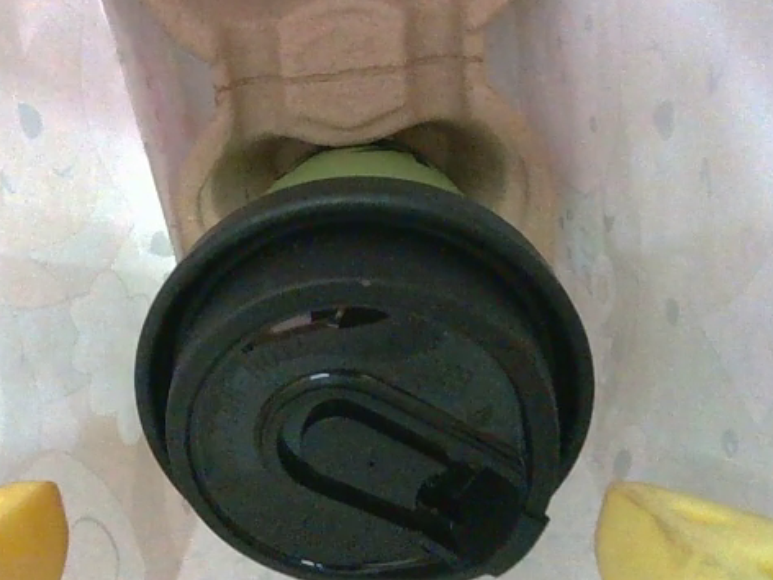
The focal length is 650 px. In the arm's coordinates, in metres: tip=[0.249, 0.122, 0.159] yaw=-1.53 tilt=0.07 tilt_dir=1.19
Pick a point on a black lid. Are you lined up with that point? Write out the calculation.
Black lid: at (359, 400)
Where the gripper would land: (338, 432)
Gap right in the picture ≈ 0.003 m
Gap up in the picture ≈ 0.008 m
Picture right, in the arm's axes = (cos(yaw), sin(yaw)) = (cos(-1.53), sin(-1.53)) = (0.041, -0.999)
Picture up, in the arm's axes = (-sin(yaw), cos(yaw)) = (0.999, 0.041)
Move = gap right * picture right + gap up * picture up = 0.003 * (0.041, -0.999) + 0.008 * (0.999, 0.041) = (0.008, -0.003) m
Goal = tip + move = (0.249, 0.122) + (0.008, -0.003) = (0.257, 0.119) m
Length of the move = sqrt(0.008^2 + (-0.003)^2) = 0.009 m
Lined up (within 0.02 m)? 0.009 < 0.02, so yes
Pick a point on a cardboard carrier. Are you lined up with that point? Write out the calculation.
Cardboard carrier: at (343, 40)
Where the gripper would land: (338, 432)
Gap right in the picture ≈ -0.004 m
Gap up in the picture ≈ 0.058 m
Picture right, in the arm's axes = (cos(yaw), sin(yaw)) = (cos(-1.53), sin(-1.53)) = (0.041, -0.999)
Picture up, in the arm's axes = (-sin(yaw), cos(yaw)) = (0.999, 0.041)
Move = gap right * picture right + gap up * picture up = -0.004 * (0.041, -0.999) + 0.058 * (0.999, 0.041) = (0.058, 0.006) m
Goal = tip + move = (0.249, 0.122) + (0.058, 0.006) = (0.307, 0.128) m
Length of the move = sqrt(0.058^2 + 0.006^2) = 0.058 m
Lined up (within 0.02 m)? 0.058 >= 0.02, so no
